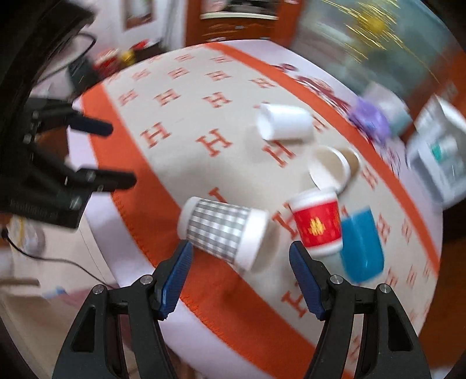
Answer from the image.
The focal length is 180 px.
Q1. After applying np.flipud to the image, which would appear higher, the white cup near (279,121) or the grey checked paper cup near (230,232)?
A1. the grey checked paper cup

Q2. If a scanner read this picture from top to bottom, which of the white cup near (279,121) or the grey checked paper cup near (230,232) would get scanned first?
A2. the white cup

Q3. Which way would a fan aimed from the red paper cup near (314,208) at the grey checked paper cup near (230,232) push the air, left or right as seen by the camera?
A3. left

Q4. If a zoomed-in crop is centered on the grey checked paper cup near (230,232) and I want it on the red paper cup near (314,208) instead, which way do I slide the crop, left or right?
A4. right

